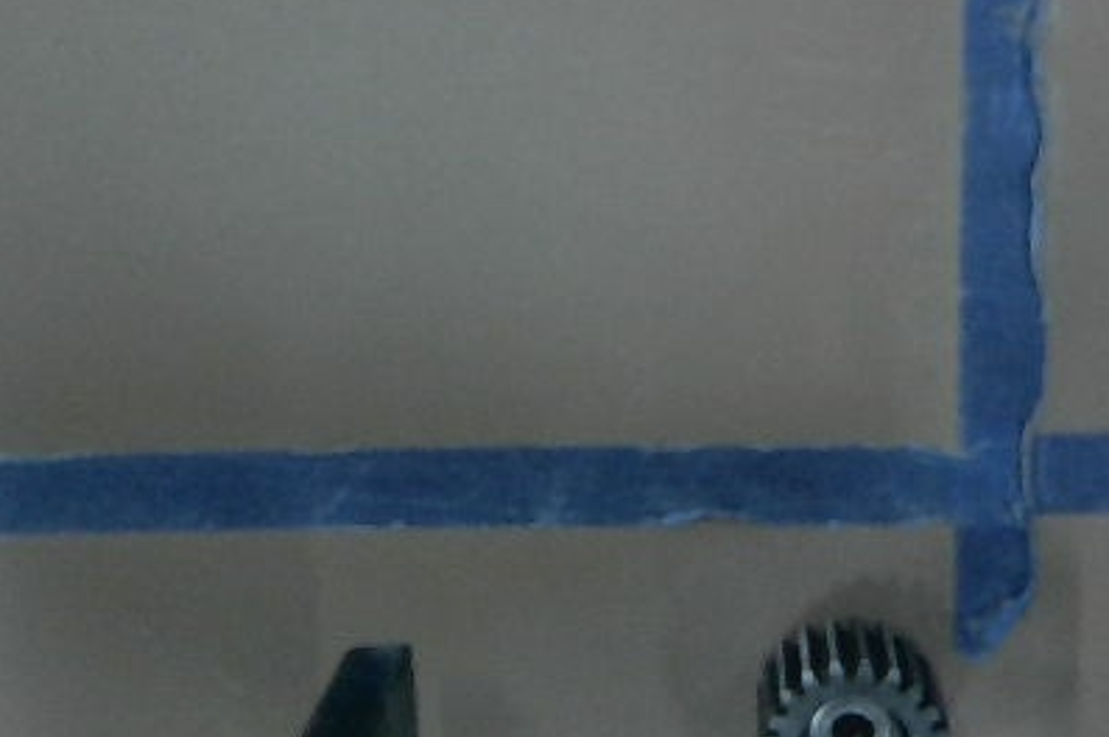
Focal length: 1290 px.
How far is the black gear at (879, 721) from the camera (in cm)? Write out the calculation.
Real span ≈ 2.1 cm
Edge pixels: (761, 734), (944, 714)
Span in the image = √((944 - 761)² + (734 - 714)²) = 184 px
Distance = focal length × real span / span in the image = 1290 × 2.1 / 184 = 14.7 cm
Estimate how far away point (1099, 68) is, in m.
0.142
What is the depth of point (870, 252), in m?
0.146
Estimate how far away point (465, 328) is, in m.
0.149
